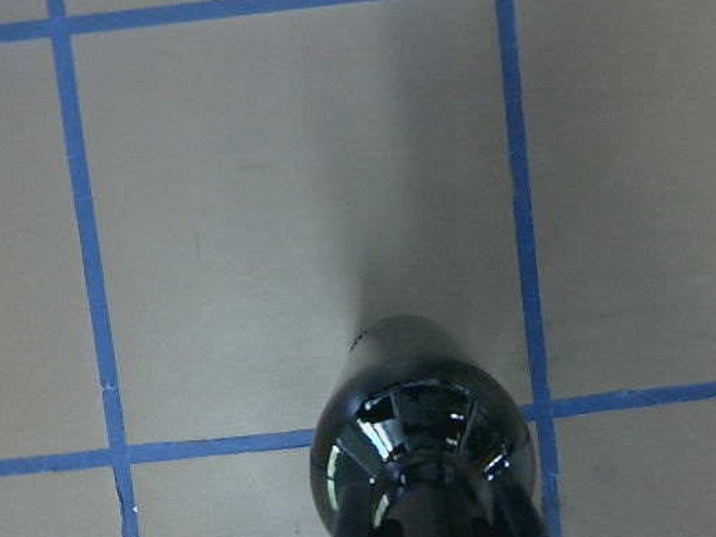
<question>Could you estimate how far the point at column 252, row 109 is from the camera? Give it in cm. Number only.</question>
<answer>35.5</answer>
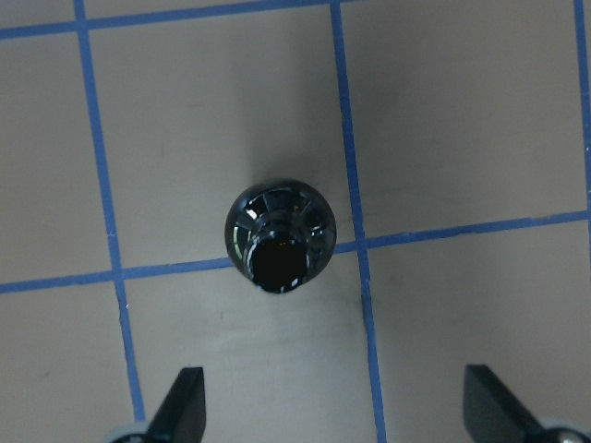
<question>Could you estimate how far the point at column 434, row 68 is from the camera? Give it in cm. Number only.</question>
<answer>42.0</answer>
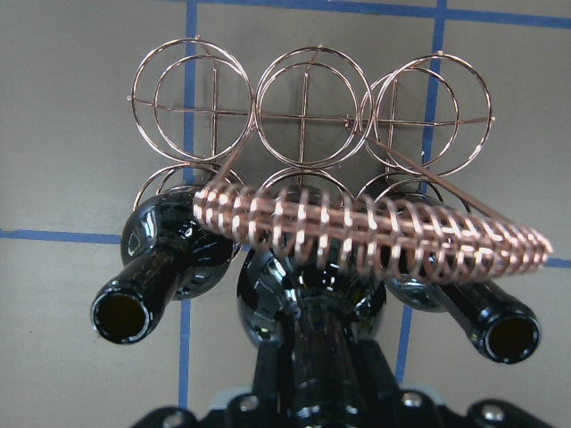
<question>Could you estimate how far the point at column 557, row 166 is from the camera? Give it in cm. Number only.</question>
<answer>42.1</answer>
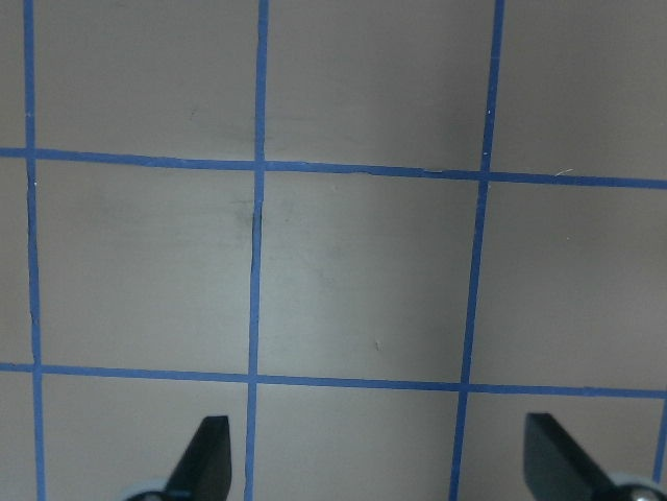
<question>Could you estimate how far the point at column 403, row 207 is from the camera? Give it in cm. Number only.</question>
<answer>52.2</answer>
